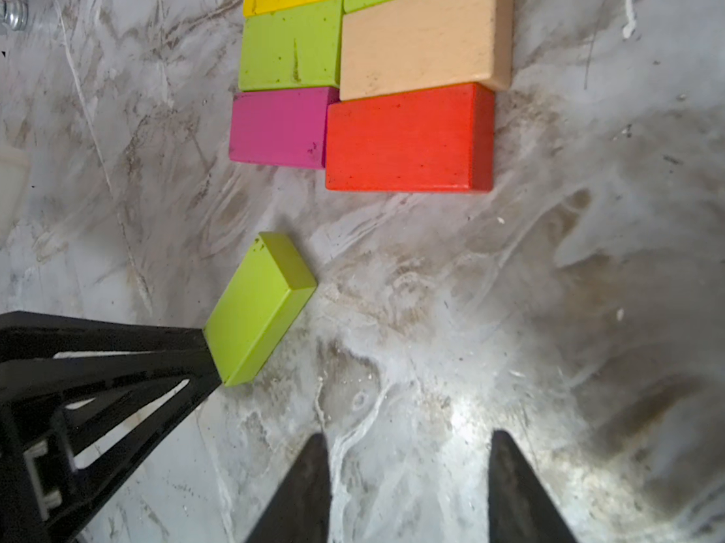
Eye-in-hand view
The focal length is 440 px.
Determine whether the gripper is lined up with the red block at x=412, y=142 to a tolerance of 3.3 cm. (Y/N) N.
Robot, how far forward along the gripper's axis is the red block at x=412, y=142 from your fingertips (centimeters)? The red block at x=412, y=142 is 6.8 cm ahead.
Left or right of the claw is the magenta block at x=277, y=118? Looks like left.
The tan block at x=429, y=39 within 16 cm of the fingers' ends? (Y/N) Y.
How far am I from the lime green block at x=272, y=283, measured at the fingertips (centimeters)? 9.9 cm in a straight line.
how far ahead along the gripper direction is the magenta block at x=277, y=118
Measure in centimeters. Roughly 10.8 cm.
